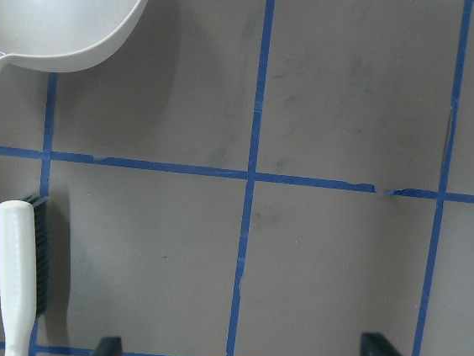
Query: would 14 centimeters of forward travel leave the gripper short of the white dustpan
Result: yep
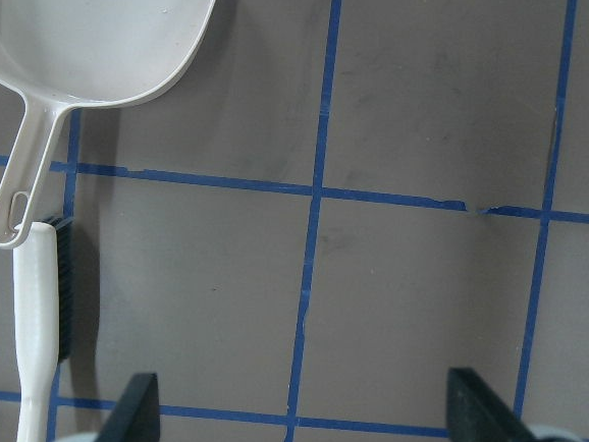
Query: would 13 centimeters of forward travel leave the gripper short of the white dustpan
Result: yep
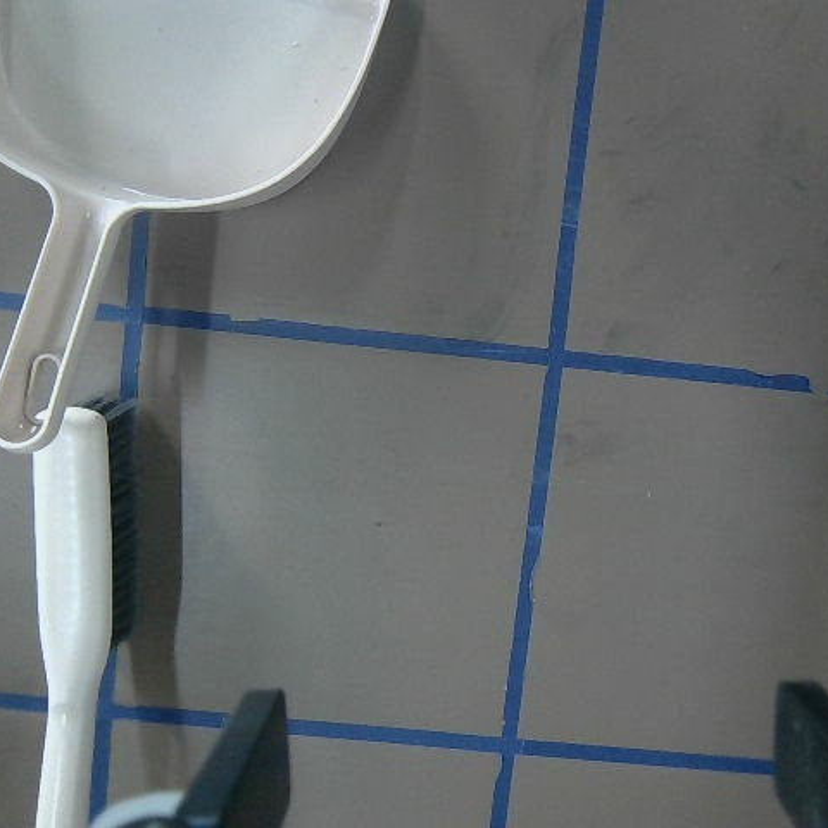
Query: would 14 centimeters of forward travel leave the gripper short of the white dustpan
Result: yep
